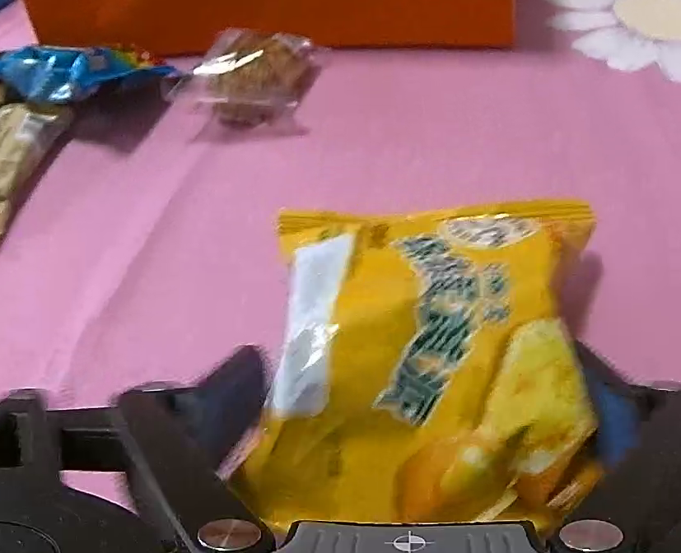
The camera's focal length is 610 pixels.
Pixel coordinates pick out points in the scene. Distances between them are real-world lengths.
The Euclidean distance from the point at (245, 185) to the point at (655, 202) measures 0.154 meters.
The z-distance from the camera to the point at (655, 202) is 0.195 meters.
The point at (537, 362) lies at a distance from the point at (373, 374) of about 0.036 meters.
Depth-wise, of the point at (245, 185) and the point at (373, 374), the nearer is the point at (373, 374).
